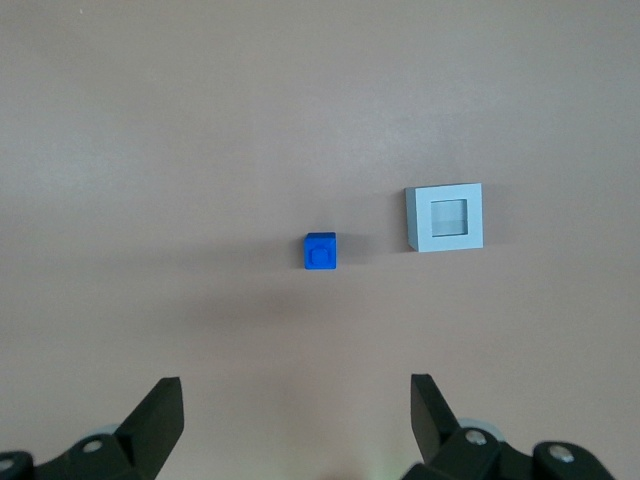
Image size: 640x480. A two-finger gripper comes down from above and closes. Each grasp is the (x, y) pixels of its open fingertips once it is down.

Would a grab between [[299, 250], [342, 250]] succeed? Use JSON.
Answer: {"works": true}

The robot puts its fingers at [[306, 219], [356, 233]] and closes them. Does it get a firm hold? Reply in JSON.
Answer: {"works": false, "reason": "slips"}

